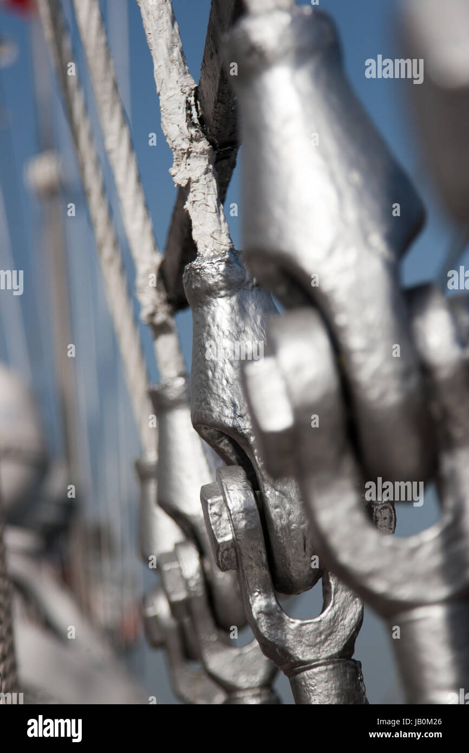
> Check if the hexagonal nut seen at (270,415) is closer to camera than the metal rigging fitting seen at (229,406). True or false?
True.
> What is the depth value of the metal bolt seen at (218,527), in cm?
It's roughly 81.3 centimetres from the lens.
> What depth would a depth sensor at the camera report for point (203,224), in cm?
I'd say 87.4 centimetres.
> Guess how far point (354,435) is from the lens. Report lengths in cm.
It's about 60.2 centimetres away.
